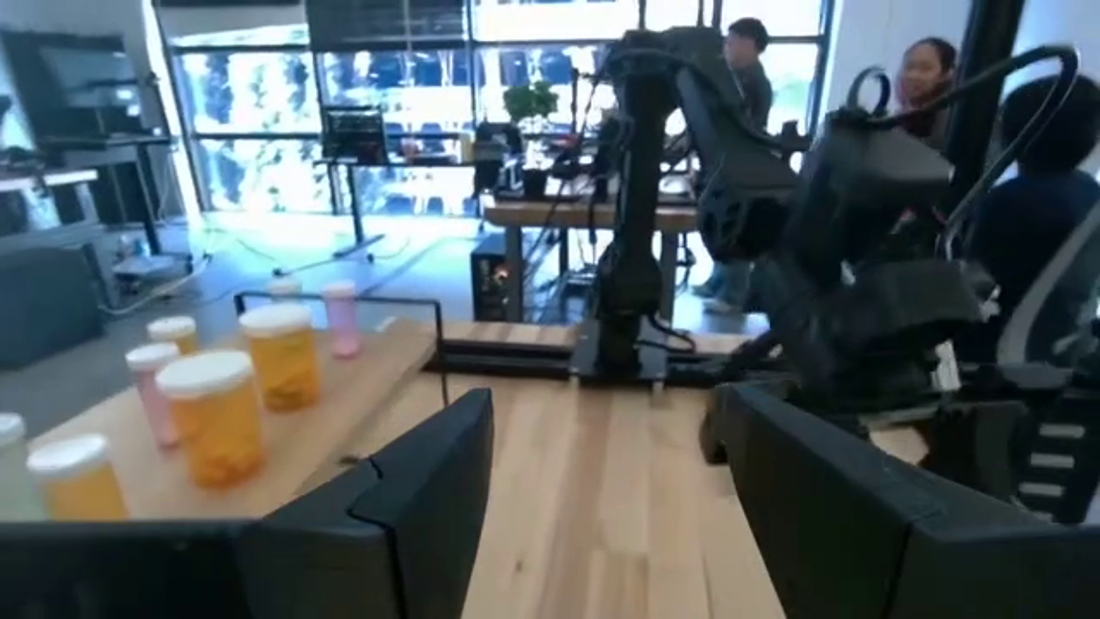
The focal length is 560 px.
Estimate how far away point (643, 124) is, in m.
0.579
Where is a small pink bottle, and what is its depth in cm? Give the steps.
Pixel: (337, 293)
Edge pixels: (337, 281), (345, 356)
Size in pixels = √((345 - 337)² + (356 - 281)²) = 75 px
True size ≈ 6.5 cm
Depth = focal length · true size / size in pixels = 560 · 6.5 / 75 = 48.5 cm
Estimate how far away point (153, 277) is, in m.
3.573
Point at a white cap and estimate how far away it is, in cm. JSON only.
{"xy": [208, 372], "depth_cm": 29.5}
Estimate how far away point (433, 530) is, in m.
0.071
